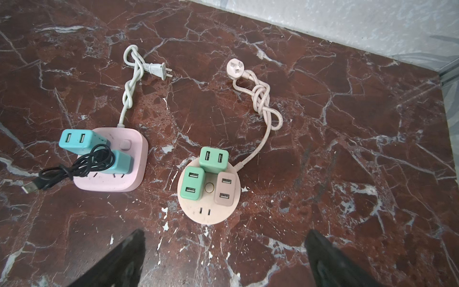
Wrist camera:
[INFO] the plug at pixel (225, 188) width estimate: 2.6 centimetres
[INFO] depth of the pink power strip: 27.2 centimetres
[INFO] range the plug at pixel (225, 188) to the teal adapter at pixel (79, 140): 19.8 centimetres
